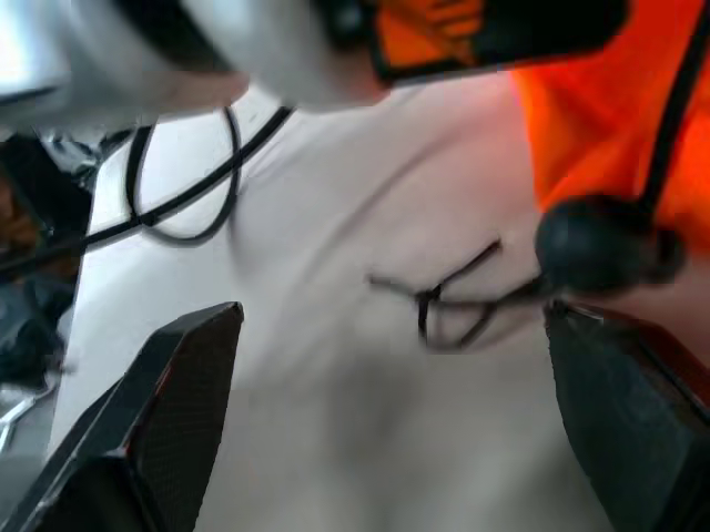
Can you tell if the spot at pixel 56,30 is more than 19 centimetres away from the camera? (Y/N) N
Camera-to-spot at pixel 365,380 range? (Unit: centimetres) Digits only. 11.7
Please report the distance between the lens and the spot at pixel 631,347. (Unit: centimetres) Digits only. 6.9
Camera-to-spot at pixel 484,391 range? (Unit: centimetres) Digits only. 9.9
